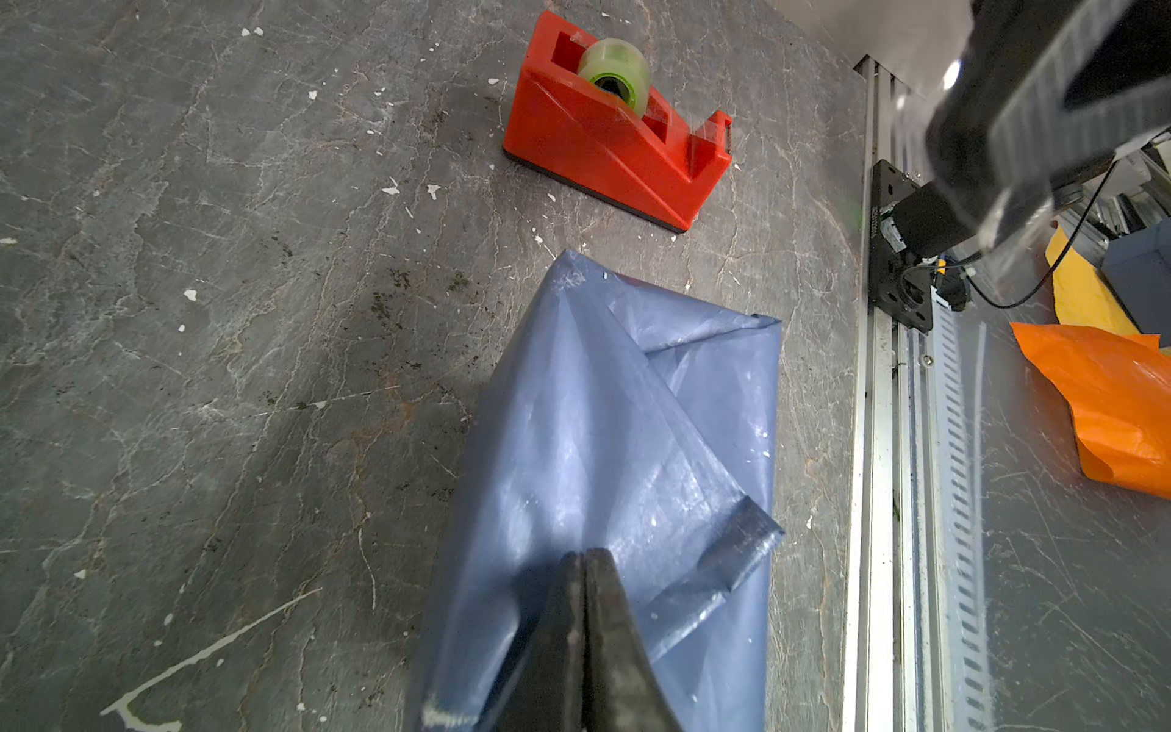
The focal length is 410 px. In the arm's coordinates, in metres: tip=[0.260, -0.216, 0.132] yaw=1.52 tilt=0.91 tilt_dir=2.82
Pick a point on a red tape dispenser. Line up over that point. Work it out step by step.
Red tape dispenser: at (608, 145)
Going straight down, the gripper lands at: (504, 555)
Error right in the picture ≈ 0.046 m
Error up in the picture ≈ 0.230 m
Picture right, in the arm's axes = (cos(yaw), sin(yaw)) = (cos(1.52), sin(1.52)) = (0.051, 0.999)
Picture up, in the arm's axes = (-sin(yaw), cos(yaw)) = (-0.999, 0.051)
Move = error right × picture right + error up × picture up = 0.046 × (0.051, 0.999) + 0.230 × (-0.999, 0.051) = (-0.227, 0.058) m
New position = tip + move = (0.260, -0.216) + (-0.227, 0.058) = (0.033, -0.158) m
Distance to move = √((-0.227)² + 0.058²) = 0.234 m
Already lined up (within 0.02 m)? 0.234 ≥ 0.02, so no
